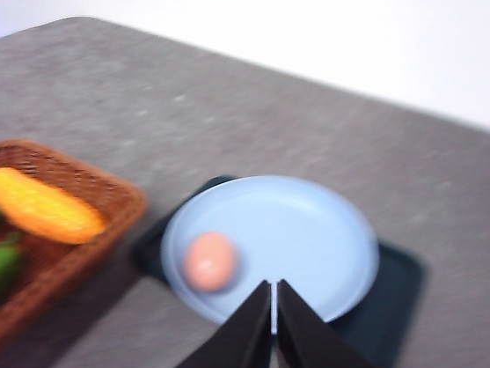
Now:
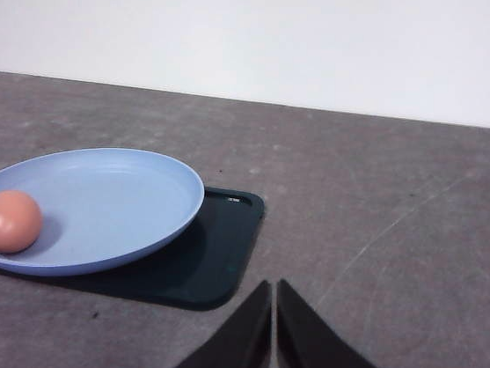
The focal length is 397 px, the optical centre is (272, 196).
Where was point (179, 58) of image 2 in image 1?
[354, 56]
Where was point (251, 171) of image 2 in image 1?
[415, 218]
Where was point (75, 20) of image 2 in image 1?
[260, 5]
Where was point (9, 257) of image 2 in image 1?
[208, 289]
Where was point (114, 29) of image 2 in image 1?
[296, 19]
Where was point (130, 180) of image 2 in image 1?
[303, 216]
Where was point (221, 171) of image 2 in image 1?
[384, 212]
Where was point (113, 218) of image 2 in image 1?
[289, 261]
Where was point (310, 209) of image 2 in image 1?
[477, 287]
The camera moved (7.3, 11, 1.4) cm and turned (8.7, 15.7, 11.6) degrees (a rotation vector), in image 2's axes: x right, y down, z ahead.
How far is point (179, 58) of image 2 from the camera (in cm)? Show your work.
In image 1: (354, 56)
Lens distortion: small
Corrected for the turn = (354, 56) rotated by (-8.7, -15.7, -11.6) degrees = (221, 120)
Disparity in y = 120 - 58 = 62 px
Pixels from centre = 120 - 196 = -76 px
Depth = (focal length × move down - pixels from centre × move ahead) / disparity = (397 × 11 - (-76) × 1.4) / 62 = (4367 - (-106.4)) / 62 = 4473.4 / 62 = 72.2 cm
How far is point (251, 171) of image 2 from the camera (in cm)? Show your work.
In image 1: (415, 218)
Lens distortion: small
Corrected for the turn = (415, 218) rotated by (-8.7, -15.7, -11.6) degrees = (310, 259)
Disparity in y = 259 - 171 = 88 px
Pixels from centre = 259 - 196 = 63 px
Depth = (focal length × move down - pixels from centre × move ahead) / disparity = (397 × 11 - 63 × 1.4) / 88 = (4367 - 88.2) / 88 = 4278.8 / 88 = 48.6 cm
